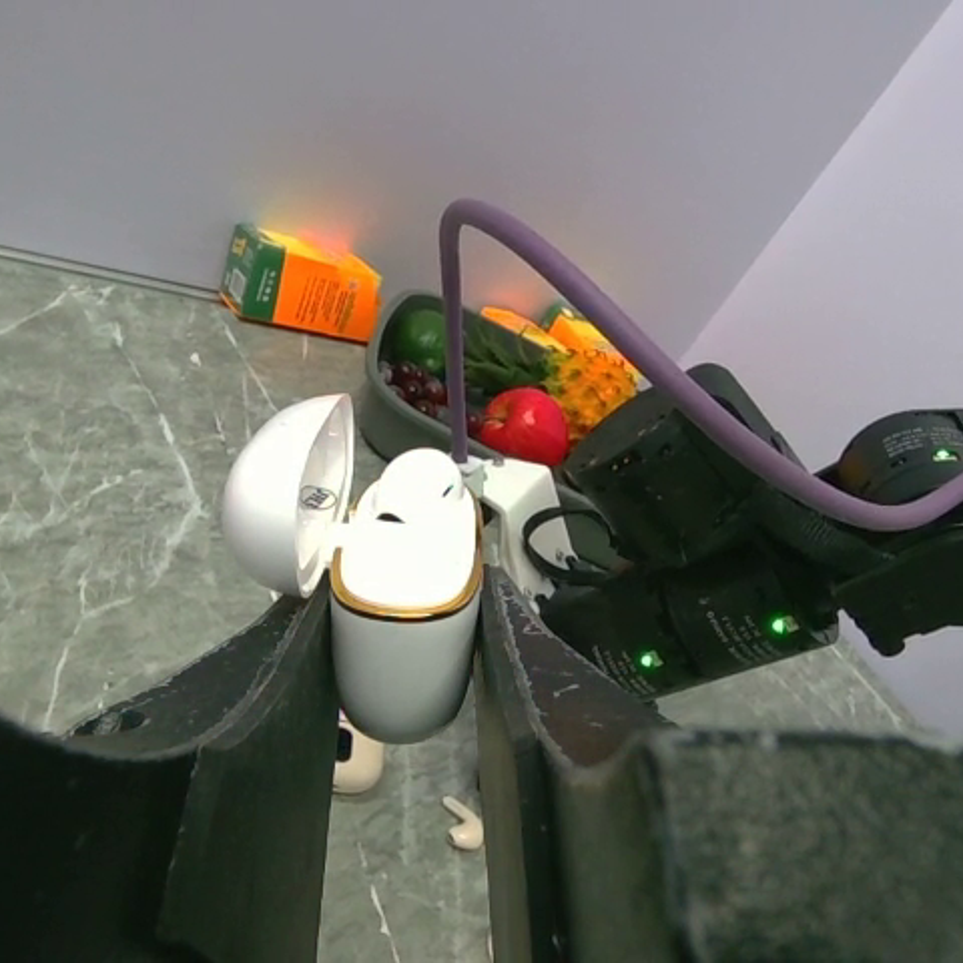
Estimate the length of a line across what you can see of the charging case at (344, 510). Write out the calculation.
True size ≈ 5.5 cm
Edge pixels: (277, 413), (466, 685)
Size in the image = √((466 - 277)² + (685 - 413)²) = 331 px
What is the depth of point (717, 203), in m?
0.884
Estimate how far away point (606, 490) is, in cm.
29.6
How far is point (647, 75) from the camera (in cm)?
75.4
